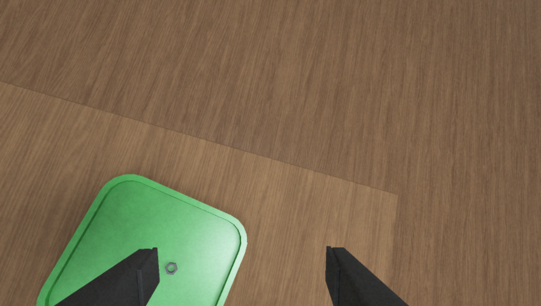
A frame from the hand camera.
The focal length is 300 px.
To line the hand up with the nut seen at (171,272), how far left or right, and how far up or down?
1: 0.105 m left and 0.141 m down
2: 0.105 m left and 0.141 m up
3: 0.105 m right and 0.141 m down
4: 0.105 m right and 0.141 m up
1
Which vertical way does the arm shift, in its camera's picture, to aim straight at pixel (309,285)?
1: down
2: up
1
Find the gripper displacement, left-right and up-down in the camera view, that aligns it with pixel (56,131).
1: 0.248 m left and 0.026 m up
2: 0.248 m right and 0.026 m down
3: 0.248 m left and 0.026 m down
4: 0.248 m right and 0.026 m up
1
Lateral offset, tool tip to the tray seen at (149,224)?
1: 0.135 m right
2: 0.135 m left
2
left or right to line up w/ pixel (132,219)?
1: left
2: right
1
